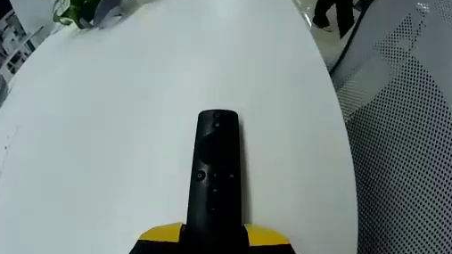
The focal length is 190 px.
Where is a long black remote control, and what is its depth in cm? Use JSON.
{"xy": [211, 238], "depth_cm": 10.0}
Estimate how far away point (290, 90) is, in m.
0.199
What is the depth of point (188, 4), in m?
0.386
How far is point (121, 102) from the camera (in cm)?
21.9
